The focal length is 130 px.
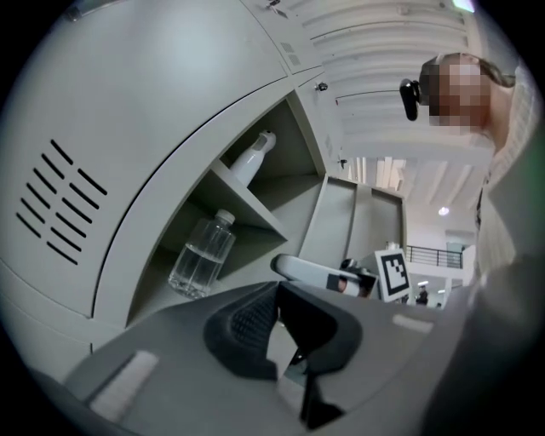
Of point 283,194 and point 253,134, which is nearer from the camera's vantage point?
point 253,134

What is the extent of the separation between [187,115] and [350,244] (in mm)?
341

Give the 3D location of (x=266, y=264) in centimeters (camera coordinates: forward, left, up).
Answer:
(32.5, 2.0, -12.2)

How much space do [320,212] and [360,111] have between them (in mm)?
1586

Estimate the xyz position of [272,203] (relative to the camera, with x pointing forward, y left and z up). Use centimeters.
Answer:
(44.1, 0.5, 5.2)

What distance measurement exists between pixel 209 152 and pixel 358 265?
0.786 ft

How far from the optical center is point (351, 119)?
1137mm

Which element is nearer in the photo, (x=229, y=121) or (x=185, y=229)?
(x=229, y=121)

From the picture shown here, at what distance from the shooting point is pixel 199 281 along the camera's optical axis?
206 millimetres

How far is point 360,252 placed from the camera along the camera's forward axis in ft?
0.813

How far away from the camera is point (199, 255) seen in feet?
0.693

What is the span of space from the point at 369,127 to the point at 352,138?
0.793 ft

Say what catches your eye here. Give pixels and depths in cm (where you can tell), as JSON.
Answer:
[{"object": "white spray bottle", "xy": [247, 161], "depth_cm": 26.0}, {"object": "clear water bottle", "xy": [201, 255]}]

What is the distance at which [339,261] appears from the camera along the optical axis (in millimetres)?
259

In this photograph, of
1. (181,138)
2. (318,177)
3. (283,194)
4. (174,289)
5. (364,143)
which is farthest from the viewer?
(364,143)

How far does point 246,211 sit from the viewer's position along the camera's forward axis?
268 millimetres

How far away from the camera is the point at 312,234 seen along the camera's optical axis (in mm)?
306

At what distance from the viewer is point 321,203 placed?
339mm
